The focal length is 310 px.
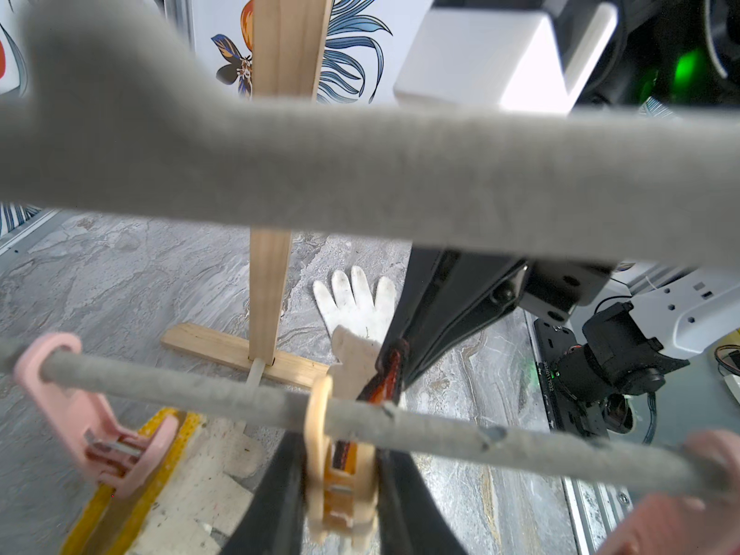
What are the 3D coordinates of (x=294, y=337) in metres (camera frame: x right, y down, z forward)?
(-0.100, 0.072, 0.398)

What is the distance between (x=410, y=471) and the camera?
7.4cm

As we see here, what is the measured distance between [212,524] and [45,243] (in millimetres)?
374

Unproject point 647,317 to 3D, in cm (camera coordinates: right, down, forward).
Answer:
(33.0, 4.4, 40.5)

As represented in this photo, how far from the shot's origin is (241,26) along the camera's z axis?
1.654 ft

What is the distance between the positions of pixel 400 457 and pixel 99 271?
1.463 feet

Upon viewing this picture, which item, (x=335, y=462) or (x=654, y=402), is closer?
(x=335, y=462)

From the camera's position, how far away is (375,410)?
0.271ft

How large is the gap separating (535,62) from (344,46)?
534 millimetres

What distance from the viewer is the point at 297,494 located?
71mm

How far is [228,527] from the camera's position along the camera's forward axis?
0.27 metres

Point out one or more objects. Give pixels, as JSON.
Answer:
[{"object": "grey flocked hanger", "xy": [194, 390]}]

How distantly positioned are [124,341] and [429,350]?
1.145 ft

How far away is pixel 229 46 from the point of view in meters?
0.53

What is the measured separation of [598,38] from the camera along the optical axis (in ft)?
0.29

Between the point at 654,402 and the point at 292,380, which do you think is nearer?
the point at 292,380

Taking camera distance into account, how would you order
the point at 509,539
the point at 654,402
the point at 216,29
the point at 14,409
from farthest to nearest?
the point at 216,29 > the point at 654,402 > the point at 509,539 > the point at 14,409

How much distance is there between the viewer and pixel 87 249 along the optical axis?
36.8 cm
